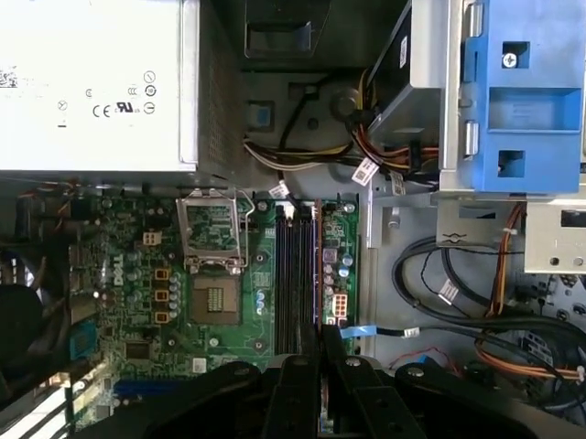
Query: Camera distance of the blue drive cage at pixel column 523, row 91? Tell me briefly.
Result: Approximately 14.5 centimetres.
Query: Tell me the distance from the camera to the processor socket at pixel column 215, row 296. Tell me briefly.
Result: Maybe 30.6 centimetres.
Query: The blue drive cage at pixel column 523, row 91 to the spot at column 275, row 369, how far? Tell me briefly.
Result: Best guess: 14.4 centimetres.
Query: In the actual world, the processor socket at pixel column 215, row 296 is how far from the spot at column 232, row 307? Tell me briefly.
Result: Approximately 1.7 centimetres.
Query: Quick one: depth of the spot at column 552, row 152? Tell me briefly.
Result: Roughly 14.4 centimetres from the viewpoint.
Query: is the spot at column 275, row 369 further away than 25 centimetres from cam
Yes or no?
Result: no
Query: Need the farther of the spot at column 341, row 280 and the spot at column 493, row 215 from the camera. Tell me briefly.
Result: It would be the spot at column 341, row 280.
